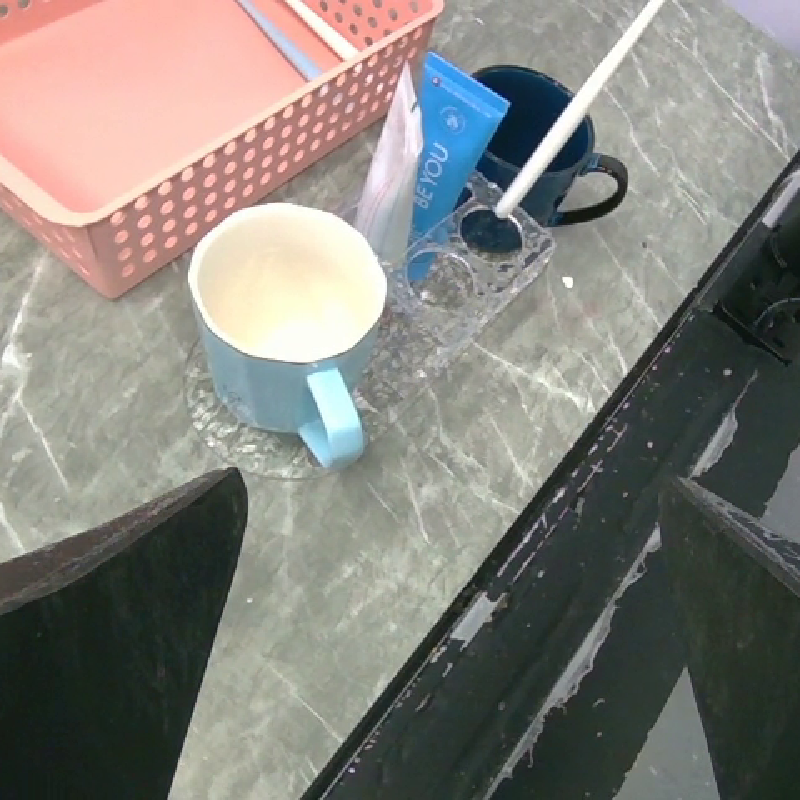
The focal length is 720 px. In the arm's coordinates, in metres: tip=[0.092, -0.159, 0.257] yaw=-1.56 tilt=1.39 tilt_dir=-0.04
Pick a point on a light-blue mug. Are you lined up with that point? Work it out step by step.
Light-blue mug: pixel (287, 284)
Spot straight below the gripper: (324, 664)
Gap right in the picture: about -0.045 m
Gap up in the picture: about 0.163 m
Picture right, in the arm's axes = (cos(yaw), sin(yaw)) = (cos(-1.56), sin(-1.56)) = (0.011, -1.000)
Picture up, in the arm's axes = (-sin(yaw), cos(yaw)) = (1.000, 0.011)
Move = gap right * picture right + gap up * picture up = -0.045 * (0.011, -1.000) + 0.163 * (1.000, 0.011) = (0.163, 0.047) m
New position = tip + move = (0.092, -0.159) + (0.163, 0.047) = (0.255, -0.112) m
Distance to move = sqrt(0.163^2 + 0.047^2) = 0.170 m
Lined up (within 0.02 m)? 0.170 >= 0.02, so no
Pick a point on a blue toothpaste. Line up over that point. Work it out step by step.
Blue toothpaste: pixel (464, 109)
Spot straight below the gripper: (324, 664)
Gap right in the picture: about 0.025 m
Gap up in the picture: about 0.236 m
Picture right, in the arm's axes = (cos(yaw), sin(yaw)) = (cos(-1.56), sin(-1.56)) = (0.011, -1.000)
Picture up, in the arm's axes = (-sin(yaw), cos(yaw)) = (1.000, 0.011)
Move = gap right * picture right + gap up * picture up = 0.025 * (0.011, -1.000) + 0.236 * (1.000, 0.011) = (0.236, -0.022) m
New position = tip + move = (0.092, -0.159) + (0.236, -0.022) = (0.328, -0.181) m
Distance to move = sqrt(0.236^2 + (-0.022)^2) = 0.237 m
Lined up to begin with (within 0.02 m)? 0.237 >= 0.02, so no
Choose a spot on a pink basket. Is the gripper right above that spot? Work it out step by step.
Pink basket: pixel (120, 112)
Spot straight below the gripper: (324, 664)
Gap right in the picture: about -0.169 m
Gap up in the picture: about 0.329 m
Picture right, in the arm's axes = (cos(yaw), sin(yaw)) = (cos(-1.56), sin(-1.56)) = (0.011, -1.000)
Picture up, in the arm's axes = (-sin(yaw), cos(yaw)) = (1.000, 0.011)
Move = gap right * picture right + gap up * picture up = -0.169 * (0.011, -1.000) + 0.329 * (1.000, 0.011) = (0.327, 0.173) m
New position = tip + move = (0.092, -0.159) + (0.327, 0.173) = (0.419, 0.014) m
Distance to move = sqrt(0.327^2 + 0.173^2) = 0.370 m
Lined up (within 0.02 m)? 0.370 >= 0.02, so no
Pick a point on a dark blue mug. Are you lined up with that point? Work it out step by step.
Dark blue mug: pixel (527, 87)
Spot straight below the gripper: (324, 664)
Gap right in the picture: about 0.081 m
Gap up in the picture: about 0.344 m
Picture right, in the arm's axes = (cos(yaw), sin(yaw)) = (cos(-1.56), sin(-1.56)) = (0.011, -1.000)
Picture up, in the arm's axes = (-sin(yaw), cos(yaw)) = (1.000, 0.011)
Move = gap right * picture right + gap up * picture up = 0.081 * (0.011, -1.000) + 0.344 * (1.000, 0.011) = (0.345, -0.077) m
New position = tip + move = (0.092, -0.159) + (0.345, -0.077) = (0.437, -0.236) m
Distance to move = sqrt(0.345^2 + (-0.077)^2) = 0.353 m
Lined up (within 0.02 m)? 0.353 >= 0.02, so no
